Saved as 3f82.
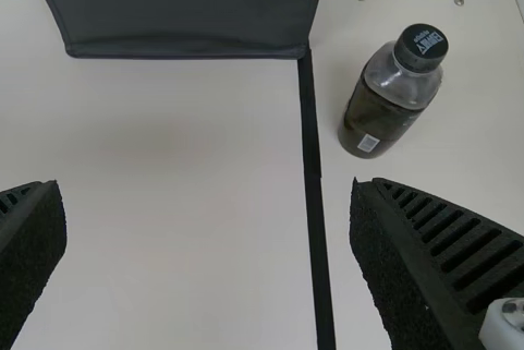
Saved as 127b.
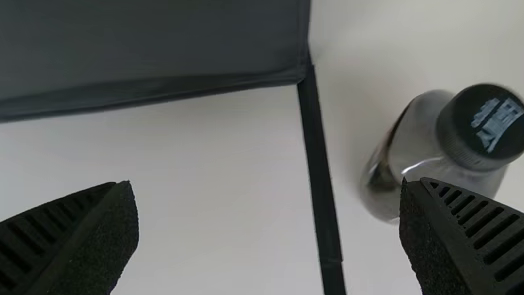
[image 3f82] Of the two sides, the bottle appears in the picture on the right.
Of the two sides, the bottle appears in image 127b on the right.
